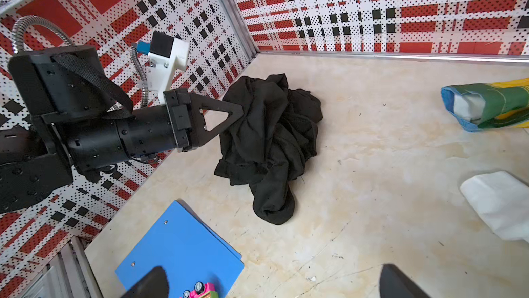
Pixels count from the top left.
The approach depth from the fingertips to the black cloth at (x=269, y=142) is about 296 millimeters.
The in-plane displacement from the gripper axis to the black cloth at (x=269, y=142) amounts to 8 millimeters to the left and 77 millimeters down.
